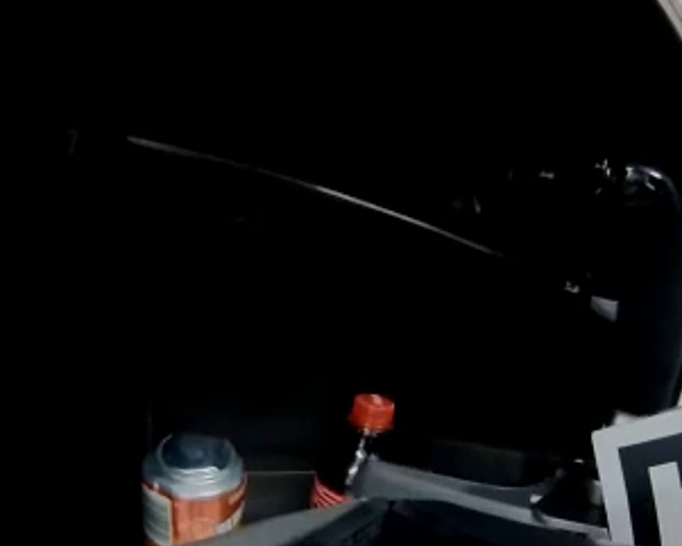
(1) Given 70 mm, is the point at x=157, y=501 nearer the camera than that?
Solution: No.
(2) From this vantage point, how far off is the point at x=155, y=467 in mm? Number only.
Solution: 167
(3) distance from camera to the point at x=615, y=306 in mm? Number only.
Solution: 194
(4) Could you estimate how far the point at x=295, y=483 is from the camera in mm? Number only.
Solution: 381
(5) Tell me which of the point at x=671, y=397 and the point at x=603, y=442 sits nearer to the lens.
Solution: point at x=603, y=442
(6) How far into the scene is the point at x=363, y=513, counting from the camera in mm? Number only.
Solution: 82
